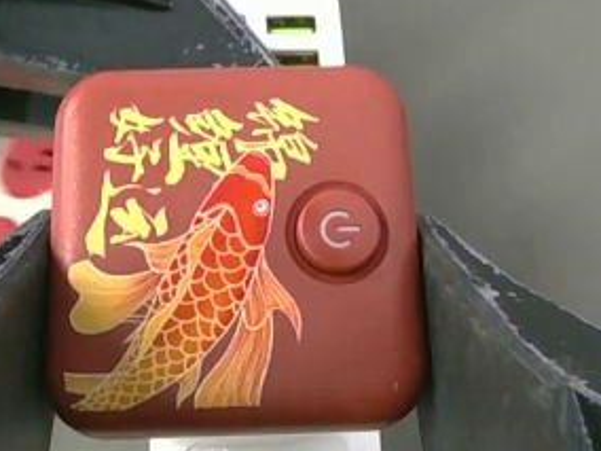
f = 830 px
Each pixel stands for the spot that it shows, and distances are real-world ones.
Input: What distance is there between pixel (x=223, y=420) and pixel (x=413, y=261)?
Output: Approx. 36 mm.
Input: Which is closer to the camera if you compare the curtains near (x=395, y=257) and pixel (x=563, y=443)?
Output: Curtains not visible.
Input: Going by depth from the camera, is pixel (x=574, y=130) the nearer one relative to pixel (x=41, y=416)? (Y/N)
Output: N.
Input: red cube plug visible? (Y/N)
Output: Y.
